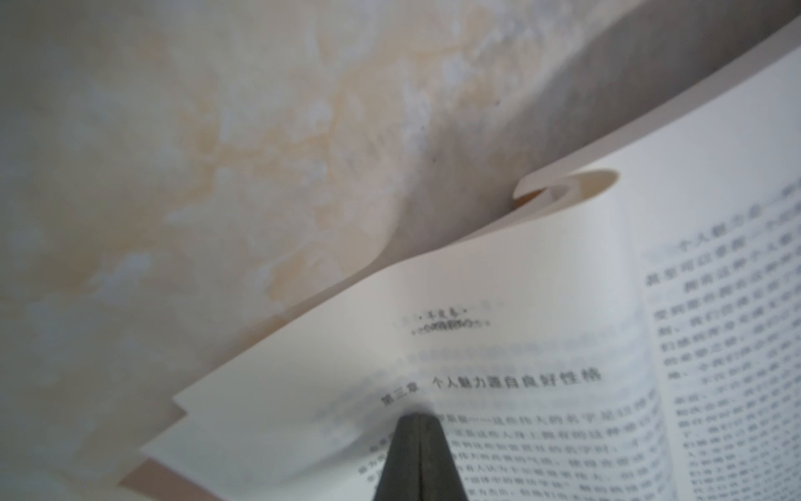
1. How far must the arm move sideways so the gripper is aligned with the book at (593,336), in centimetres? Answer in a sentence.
Compared with the fingertips, the book at (593,336) sits off to the side by 4.5 cm right.
